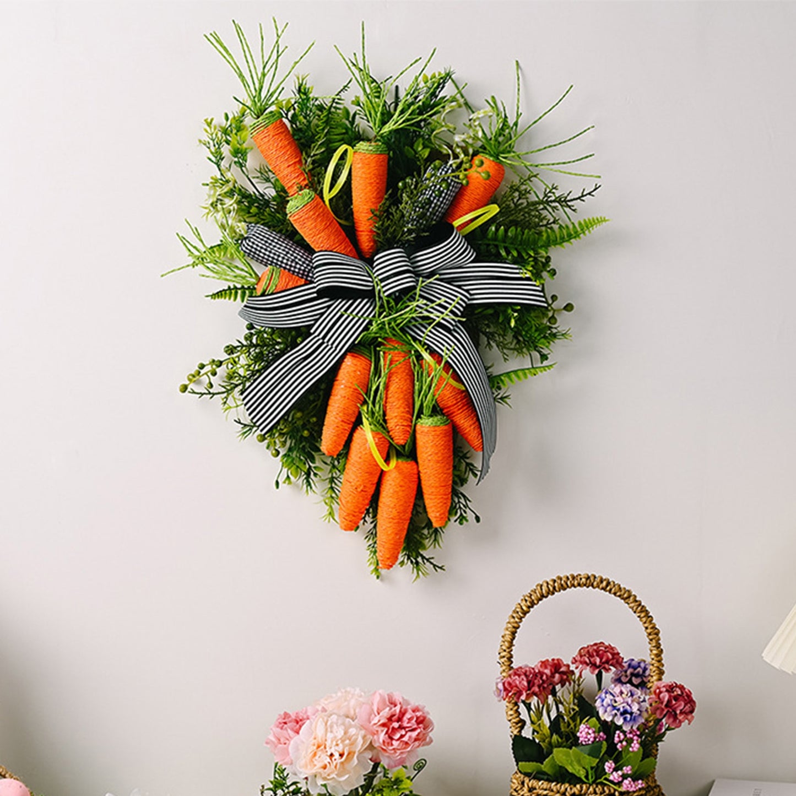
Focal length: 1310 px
**Question:** How far does the carrot wreath near (x=386, y=336) lie from the point of view of this shot?
(A) 237.9 centimetres
(B) 110.1 centimetres
(C) 513.8 centimetres
**Answer:** (B)

**Question:** the depth at the pink carnation near (x=395, y=727)?
(A) 13.2 centimetres
(B) 52.8 centimetres
(C) 105.6 centimetres
(D) 26.4 centimetres
**Answer:** (C)

**Question:** How far away from the viewer does the black and white striped bow sit?
(A) 61.6 centimetres
(B) 109.4 centimetres
**Answer:** (B)

